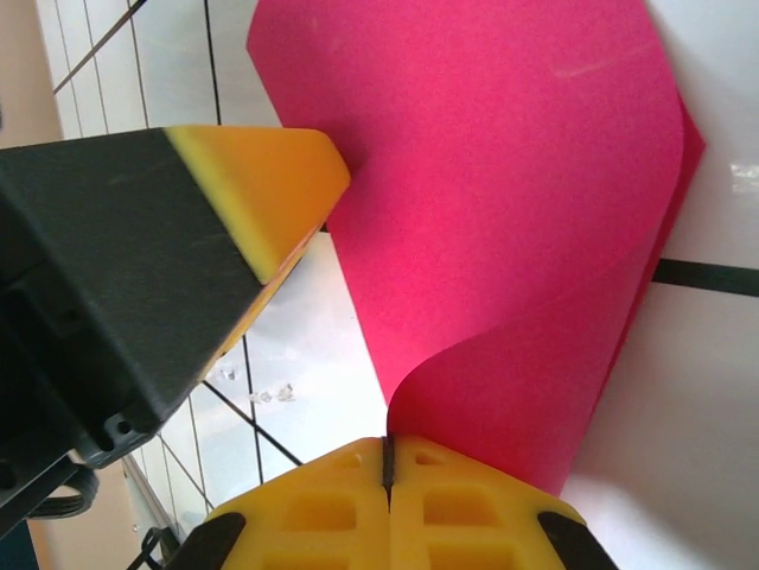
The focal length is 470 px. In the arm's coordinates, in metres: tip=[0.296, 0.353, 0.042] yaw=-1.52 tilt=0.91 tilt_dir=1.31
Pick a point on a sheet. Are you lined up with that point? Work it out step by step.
Sheet: at (510, 178)
Going straight down, the gripper lands at: (480, 418)
Error right in the image ≈ 0.008 m
Error up in the image ≈ 0.055 m
Image right, in the arm's axes = (cos(yaw), sin(yaw)) = (cos(-1.52), sin(-1.52)) = (0.051, -0.999)
Image up, in the arm's axes = (-sin(yaw), cos(yaw)) = (0.999, 0.051)
Move = error right * image right + error up * image up = 0.008 * (0.051, -0.999) + 0.055 * (0.999, 0.051) = (0.055, -0.005) m
New position = tip + move = (0.296, 0.353) + (0.055, -0.005) = (0.351, 0.348) m
Length of the move = sqrt(0.055^2 + (-0.005)^2) = 0.055 m
Lined up (within 0.02 m)? 0.055 >= 0.02, so no
